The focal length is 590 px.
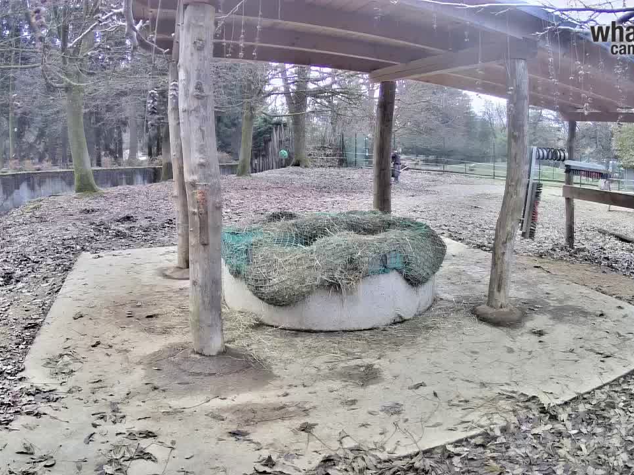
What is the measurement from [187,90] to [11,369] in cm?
266

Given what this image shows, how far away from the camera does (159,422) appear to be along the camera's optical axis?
3860mm

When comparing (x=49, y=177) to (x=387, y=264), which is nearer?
(x=387, y=264)

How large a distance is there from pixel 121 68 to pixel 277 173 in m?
6.93

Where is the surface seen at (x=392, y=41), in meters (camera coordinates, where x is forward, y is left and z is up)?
(6.90, -0.87, 2.27)

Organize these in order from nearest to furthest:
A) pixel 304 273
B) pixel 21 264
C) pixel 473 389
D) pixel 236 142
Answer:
pixel 473 389 < pixel 304 273 < pixel 21 264 < pixel 236 142

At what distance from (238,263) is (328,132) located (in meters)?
27.6

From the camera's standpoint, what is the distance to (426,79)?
882 centimetres

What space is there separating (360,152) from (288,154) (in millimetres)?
5481

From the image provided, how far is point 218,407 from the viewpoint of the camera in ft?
13.5

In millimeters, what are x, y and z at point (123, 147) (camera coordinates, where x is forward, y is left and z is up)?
(40772, 13539, 6318)

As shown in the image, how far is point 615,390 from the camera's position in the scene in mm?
4751

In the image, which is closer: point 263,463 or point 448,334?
point 263,463

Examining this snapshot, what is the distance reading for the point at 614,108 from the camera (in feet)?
32.8

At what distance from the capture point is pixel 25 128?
3147 cm

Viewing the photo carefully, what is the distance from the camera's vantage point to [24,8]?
12.3 meters

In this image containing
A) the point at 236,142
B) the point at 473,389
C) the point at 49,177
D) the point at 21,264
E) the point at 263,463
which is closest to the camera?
the point at 263,463

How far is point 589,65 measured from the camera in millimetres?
6016

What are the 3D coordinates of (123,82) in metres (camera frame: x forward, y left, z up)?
(15.22, 5.05, 4.05)

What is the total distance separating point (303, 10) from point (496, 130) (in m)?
30.6

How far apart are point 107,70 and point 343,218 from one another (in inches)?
372

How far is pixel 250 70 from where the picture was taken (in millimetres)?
17277

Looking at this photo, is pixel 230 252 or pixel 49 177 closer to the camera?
pixel 230 252
